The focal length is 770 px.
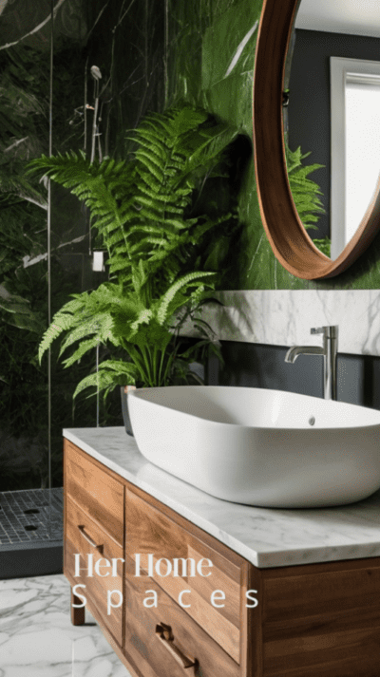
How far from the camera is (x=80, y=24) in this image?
304 cm

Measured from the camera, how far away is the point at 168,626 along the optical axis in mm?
1343

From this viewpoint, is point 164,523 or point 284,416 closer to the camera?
point 164,523

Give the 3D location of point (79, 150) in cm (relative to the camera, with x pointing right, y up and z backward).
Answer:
(-45, 77, -309)

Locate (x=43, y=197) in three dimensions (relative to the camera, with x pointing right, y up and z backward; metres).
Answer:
(-0.60, 0.57, -3.09)

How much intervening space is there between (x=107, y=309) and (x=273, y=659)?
1.29 meters

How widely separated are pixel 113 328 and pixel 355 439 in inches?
40.9

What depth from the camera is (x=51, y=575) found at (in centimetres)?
268

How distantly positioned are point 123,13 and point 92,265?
989 millimetres

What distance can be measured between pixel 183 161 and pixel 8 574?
4.92 feet

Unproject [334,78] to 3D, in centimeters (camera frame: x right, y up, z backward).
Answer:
(31, 56, -162)

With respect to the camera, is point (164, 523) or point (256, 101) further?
point (256, 101)

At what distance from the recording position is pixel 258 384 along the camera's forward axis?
6.72 ft

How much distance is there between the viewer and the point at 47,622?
2277 mm

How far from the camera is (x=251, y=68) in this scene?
6.69 ft

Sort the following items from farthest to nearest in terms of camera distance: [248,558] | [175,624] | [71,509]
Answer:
[71,509] > [175,624] > [248,558]

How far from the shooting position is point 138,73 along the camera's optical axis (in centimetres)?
286

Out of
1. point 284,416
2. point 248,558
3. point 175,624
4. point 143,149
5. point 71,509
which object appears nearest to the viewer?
point 248,558

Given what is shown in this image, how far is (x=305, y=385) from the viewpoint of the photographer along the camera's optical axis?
70.2 inches

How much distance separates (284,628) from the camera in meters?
1.01

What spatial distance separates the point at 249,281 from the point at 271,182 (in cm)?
30

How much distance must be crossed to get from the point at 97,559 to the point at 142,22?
78.2 inches

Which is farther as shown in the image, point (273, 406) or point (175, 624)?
point (273, 406)
